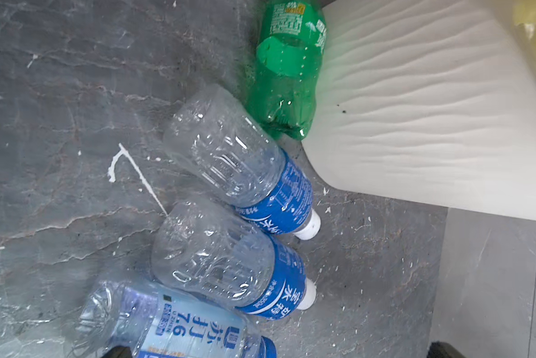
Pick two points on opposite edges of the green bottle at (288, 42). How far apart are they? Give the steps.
True size ≈ 5.6 cm
Edges: (259, 38), (323, 48)
Size in pixels = √((323 - 259)² + (48 - 38)²) = 65 px
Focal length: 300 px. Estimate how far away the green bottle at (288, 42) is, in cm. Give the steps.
Depth = focal length × true size / size in pixels = 300 × 5.6 / 65 = 25.8 cm
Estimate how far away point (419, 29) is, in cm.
22.6
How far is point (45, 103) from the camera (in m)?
0.180
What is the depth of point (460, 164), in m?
0.232
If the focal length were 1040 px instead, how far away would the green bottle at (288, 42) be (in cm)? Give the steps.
Depth = focal length × true size / size in pixels = 1040 × 5.6 / 65 = 89.6 cm
